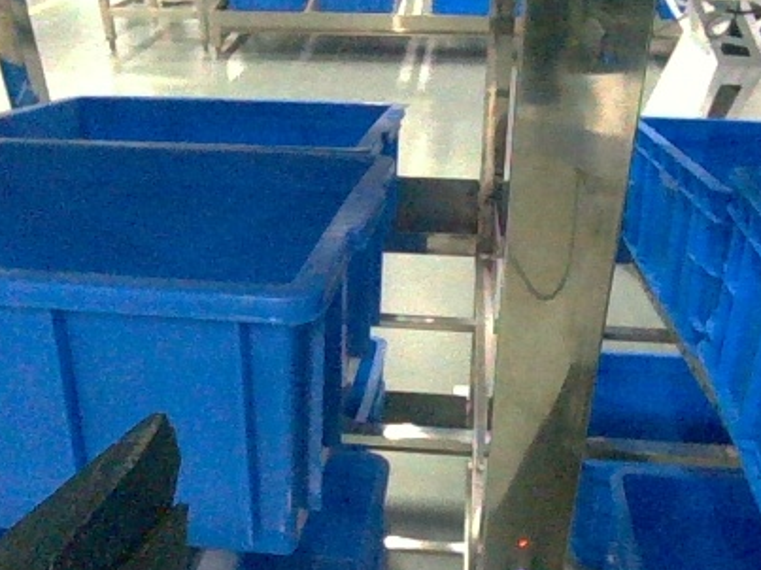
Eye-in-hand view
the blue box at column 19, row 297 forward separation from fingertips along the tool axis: 244 mm
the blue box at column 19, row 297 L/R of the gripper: Left
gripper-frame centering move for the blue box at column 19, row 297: Left: 212 mm / down: 145 mm
